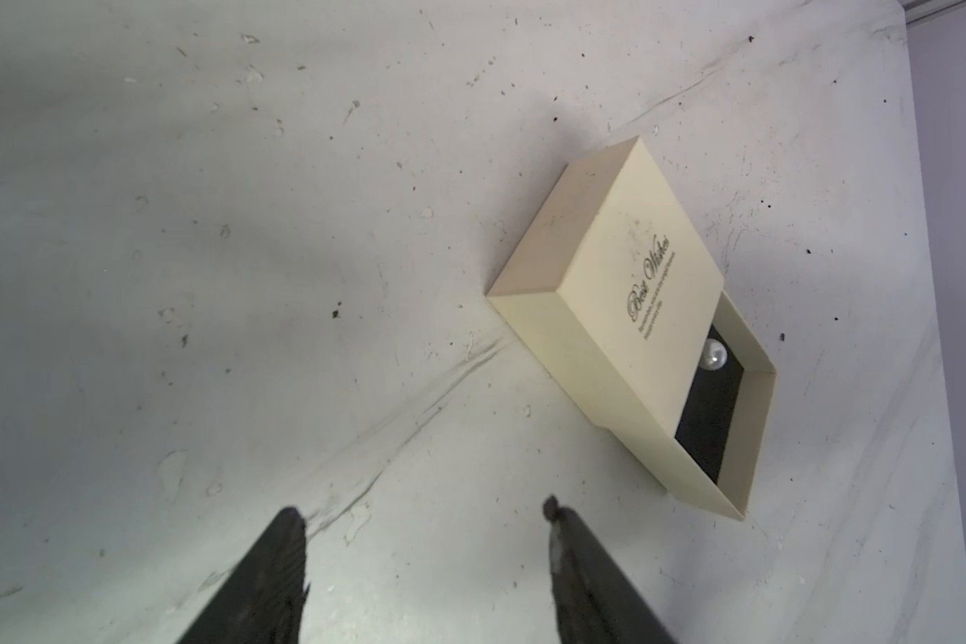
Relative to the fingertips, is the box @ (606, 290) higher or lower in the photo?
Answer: higher
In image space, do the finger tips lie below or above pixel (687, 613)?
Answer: above
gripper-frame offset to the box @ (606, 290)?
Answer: right: 6.1 centimetres; up: 0.9 centimetres; forward: 8.0 centimetres
